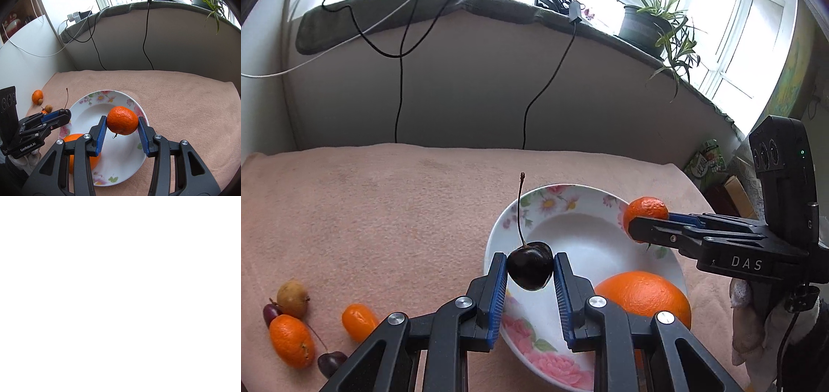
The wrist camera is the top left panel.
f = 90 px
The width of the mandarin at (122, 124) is 3.8 centimeters.
